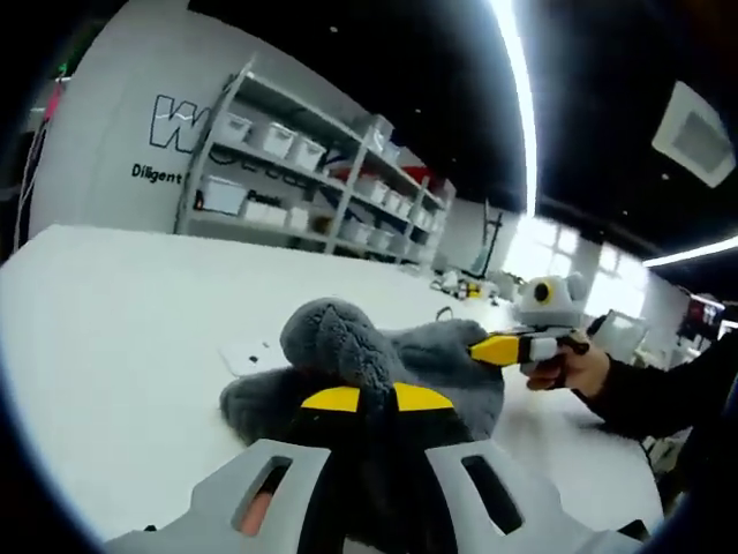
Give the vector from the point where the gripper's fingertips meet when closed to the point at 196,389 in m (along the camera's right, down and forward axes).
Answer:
(-0.150, 0.047, 0.030)

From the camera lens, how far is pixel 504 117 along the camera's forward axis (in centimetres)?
227.5

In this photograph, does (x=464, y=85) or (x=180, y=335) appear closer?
(x=180, y=335)

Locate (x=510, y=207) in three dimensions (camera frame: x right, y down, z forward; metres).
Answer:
(3.391, -1.724, 5.231)

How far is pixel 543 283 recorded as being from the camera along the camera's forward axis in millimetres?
247

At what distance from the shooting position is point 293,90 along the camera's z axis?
2032mm

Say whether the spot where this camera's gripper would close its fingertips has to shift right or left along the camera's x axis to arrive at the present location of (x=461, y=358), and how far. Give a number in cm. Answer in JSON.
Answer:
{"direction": "right", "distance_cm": 7.7}

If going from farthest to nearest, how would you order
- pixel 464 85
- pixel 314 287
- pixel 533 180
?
pixel 533 180 → pixel 464 85 → pixel 314 287

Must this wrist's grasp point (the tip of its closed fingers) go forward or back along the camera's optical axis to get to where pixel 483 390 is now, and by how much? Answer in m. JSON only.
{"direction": "forward", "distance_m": 0.058}

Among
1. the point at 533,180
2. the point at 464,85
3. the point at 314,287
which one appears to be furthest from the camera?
the point at 533,180

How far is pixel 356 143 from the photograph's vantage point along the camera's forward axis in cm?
236.4

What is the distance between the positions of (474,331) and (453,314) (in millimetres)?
577

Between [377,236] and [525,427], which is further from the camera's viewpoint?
[377,236]

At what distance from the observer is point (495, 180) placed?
434.4cm

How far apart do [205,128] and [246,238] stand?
124.4 centimetres

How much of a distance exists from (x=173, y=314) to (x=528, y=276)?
616.3cm

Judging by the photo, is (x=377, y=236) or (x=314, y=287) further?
(x=377, y=236)

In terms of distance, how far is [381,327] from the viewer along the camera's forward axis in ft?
1.513

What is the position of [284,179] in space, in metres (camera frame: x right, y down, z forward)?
(-0.997, -1.085, 2.458)

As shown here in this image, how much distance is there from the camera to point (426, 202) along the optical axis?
177.48 inches

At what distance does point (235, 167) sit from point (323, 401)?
256.2cm

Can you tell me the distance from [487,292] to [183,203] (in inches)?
98.91

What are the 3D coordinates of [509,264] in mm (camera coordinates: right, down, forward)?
(3270, -286, 5273)

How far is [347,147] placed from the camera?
2.607 m

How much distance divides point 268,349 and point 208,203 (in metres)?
1.937

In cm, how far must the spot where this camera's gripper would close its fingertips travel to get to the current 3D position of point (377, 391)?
2.7

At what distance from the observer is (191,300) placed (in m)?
0.287
